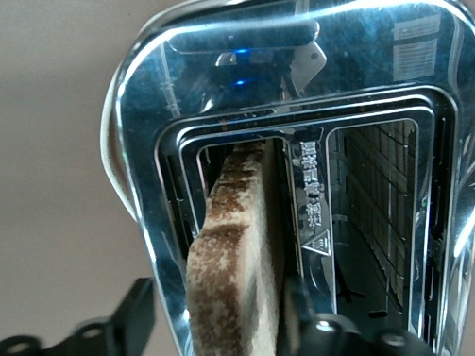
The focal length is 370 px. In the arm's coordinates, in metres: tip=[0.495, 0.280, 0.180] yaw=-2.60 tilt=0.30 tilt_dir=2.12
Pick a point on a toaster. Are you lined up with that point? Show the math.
Toaster: pixel (359, 69)
Spot straight below the gripper: (231, 145)
Offset right in the picture ~ 0.054 m
Offset up in the picture ~ 0.097 m
Picture right, in the arm's axes = (cos(yaw), sin(yaw)) = (cos(-2.60), sin(-2.60)) = (-0.857, -0.516)
Picture up, in the arm's axes = (-sin(yaw), cos(yaw)) = (0.516, -0.857)
Move = offset right * picture right + offset up * picture up = 0.054 * (-0.857, -0.516) + 0.097 * (0.516, -0.857) = (0.004, -0.111) m
Target = tip + move = (0.495, 0.280) + (0.004, -0.111) = (0.499, 0.169) m
Distance to move = sqrt(0.004**2 + (-0.111)**2) = 0.111 m
Lined up (within 0.02 m)? 0.111 >= 0.02, so no
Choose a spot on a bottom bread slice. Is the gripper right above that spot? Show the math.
Bottom bread slice: pixel (235, 255)
Spot straight below the gripper: (231, 145)
Offset right in the picture ~ 0.007 m
Offset up in the picture ~ 0.038 m (measured parallel to the ground, though from here the point appears below the landing spot)
Picture right, in the arm's axes = (cos(yaw), sin(yaw)) = (cos(-2.60), sin(-2.60)) = (-0.857, -0.516)
Picture up, in the arm's axes = (-sin(yaw), cos(yaw)) = (0.516, -0.857)
Move = offset right * picture right + offset up * picture up = 0.007 * (-0.857, -0.516) + 0.038 * (0.516, -0.857) = (0.014, -0.036) m
Target = tip + move = (0.495, 0.280) + (0.014, -0.036) = (0.509, 0.244) m
Distance to move = sqrt(0.014**2 + (-0.036)**2) = 0.039 m
Lined up (within 0.02 m)? 0.039 >= 0.02, so no
